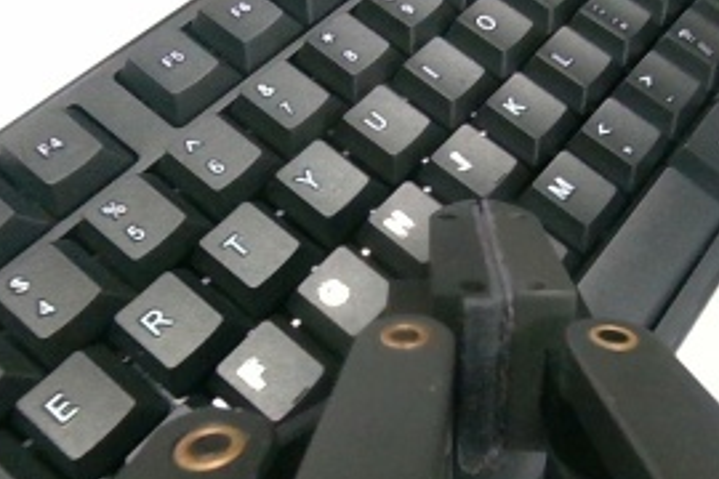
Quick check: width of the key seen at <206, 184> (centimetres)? about 1.6 cm
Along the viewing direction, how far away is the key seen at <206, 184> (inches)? about 4.2 in
